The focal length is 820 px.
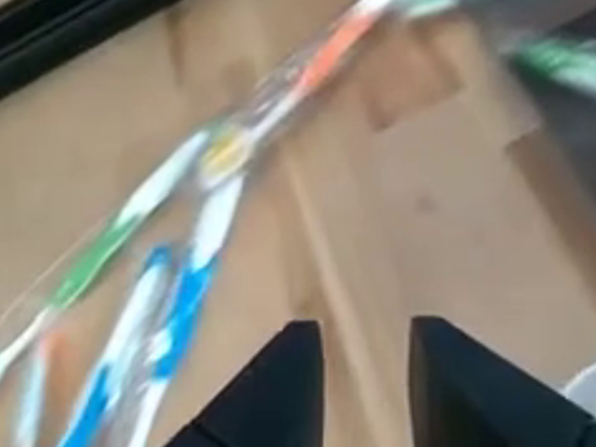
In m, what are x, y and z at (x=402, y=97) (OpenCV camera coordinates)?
(0.048, -0.058, 0.371)

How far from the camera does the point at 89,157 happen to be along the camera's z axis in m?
0.442

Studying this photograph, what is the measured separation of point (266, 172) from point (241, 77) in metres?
0.074

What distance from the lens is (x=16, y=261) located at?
417 millimetres

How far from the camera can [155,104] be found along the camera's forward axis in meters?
0.445

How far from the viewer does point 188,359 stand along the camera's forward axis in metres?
0.335

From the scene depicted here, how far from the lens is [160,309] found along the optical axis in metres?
0.350

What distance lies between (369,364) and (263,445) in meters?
0.235

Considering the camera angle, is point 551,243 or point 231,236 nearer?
point 551,243

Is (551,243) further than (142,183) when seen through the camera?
No

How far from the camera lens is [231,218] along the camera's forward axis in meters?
0.369

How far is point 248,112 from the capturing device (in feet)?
1.303

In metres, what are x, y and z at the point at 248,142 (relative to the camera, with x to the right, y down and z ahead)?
(-0.023, -0.038, 0.381)

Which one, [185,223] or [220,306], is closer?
[220,306]

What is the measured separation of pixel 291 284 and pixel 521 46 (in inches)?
5.49

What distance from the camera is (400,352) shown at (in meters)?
0.298

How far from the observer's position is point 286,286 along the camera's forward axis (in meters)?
0.337

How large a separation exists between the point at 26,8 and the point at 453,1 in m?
0.292

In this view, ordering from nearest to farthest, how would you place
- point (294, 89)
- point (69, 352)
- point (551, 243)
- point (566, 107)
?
point (551, 243), point (566, 107), point (69, 352), point (294, 89)

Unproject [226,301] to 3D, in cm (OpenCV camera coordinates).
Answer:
(-3.0, 3.3, 34.4)

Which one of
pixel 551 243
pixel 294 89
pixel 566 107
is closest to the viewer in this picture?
pixel 551 243

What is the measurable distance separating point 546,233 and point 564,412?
23.5cm

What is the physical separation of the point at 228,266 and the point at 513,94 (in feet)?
0.467
